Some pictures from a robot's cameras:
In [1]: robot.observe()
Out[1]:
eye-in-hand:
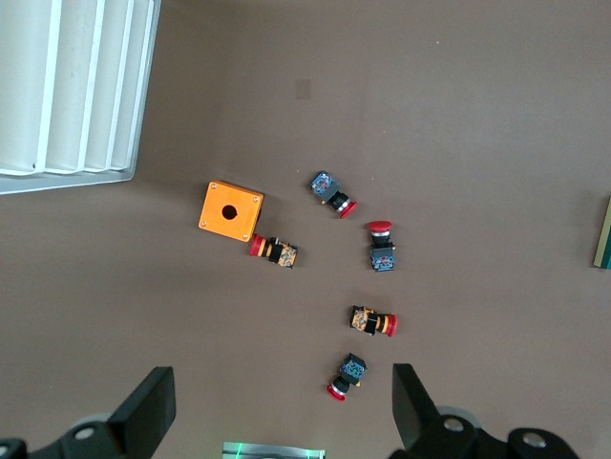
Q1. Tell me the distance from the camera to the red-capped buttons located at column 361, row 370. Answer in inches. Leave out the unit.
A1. 25.0

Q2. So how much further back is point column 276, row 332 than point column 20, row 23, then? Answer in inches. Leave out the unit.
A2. 11.6

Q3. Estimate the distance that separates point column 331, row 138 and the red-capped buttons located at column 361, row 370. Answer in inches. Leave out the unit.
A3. 15.5

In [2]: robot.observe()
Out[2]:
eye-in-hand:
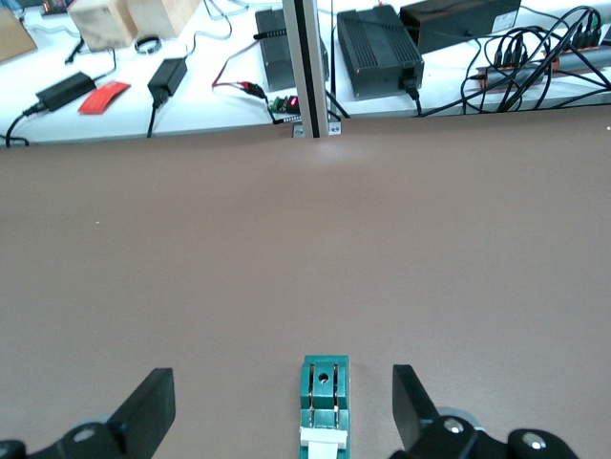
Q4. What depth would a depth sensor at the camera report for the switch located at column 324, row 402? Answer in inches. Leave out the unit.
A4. 12.6

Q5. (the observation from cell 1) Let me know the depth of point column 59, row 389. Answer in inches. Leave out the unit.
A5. 26.1

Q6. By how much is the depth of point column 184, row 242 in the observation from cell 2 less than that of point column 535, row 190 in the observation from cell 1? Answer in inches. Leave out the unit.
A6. 3.9

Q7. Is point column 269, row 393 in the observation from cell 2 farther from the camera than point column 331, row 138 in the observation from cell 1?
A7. No.

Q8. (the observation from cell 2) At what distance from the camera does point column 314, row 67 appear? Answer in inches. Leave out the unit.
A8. 19.5

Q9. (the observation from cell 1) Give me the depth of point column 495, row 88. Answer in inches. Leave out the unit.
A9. 22.4

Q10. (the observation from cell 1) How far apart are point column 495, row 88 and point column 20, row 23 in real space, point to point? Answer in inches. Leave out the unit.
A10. 23.8

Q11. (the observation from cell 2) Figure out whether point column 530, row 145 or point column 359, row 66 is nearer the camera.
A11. point column 530, row 145

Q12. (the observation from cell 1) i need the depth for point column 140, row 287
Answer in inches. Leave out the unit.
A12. 24.7

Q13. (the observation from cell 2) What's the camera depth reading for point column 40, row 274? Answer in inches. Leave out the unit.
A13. 19.6

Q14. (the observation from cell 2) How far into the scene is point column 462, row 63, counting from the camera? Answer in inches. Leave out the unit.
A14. 27.0

